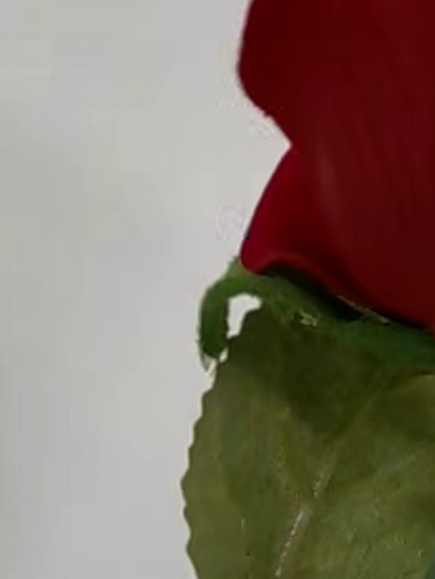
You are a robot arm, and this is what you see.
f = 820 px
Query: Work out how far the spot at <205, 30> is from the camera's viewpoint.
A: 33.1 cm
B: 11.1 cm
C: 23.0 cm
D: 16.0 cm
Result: C
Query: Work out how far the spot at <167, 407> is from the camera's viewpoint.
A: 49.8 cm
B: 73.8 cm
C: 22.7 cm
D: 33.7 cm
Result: C
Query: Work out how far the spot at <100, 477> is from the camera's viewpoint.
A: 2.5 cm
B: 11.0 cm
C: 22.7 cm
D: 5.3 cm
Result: C
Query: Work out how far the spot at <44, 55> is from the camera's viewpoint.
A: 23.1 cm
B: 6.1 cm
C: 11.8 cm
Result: A
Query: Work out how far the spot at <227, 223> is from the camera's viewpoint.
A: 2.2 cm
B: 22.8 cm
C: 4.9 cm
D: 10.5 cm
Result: B
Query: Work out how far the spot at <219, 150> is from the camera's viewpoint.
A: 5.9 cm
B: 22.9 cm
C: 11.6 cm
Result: B
